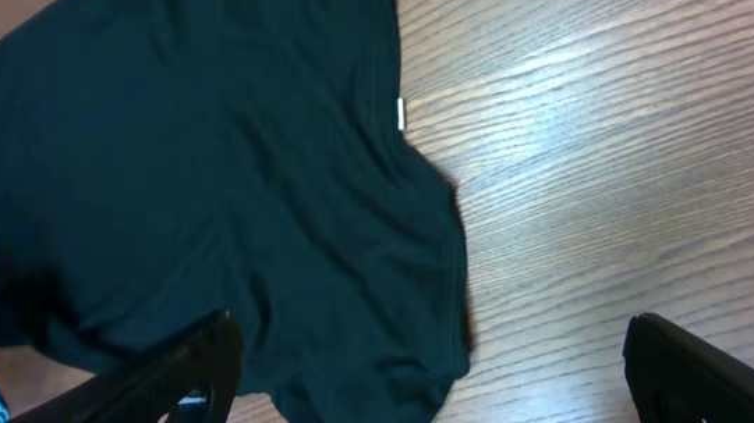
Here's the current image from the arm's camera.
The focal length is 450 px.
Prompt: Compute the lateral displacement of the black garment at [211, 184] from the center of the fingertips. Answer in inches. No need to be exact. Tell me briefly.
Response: 8 inches left or so.

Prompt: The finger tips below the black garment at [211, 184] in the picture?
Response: Yes.

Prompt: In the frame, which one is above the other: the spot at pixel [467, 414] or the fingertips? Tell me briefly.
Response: In the frame, the fingertips are above the spot at pixel [467, 414].

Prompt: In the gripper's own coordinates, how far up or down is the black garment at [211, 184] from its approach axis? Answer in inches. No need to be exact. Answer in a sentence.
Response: Go 5 inches down.

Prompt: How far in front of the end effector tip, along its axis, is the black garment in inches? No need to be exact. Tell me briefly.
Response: 12 inches more.

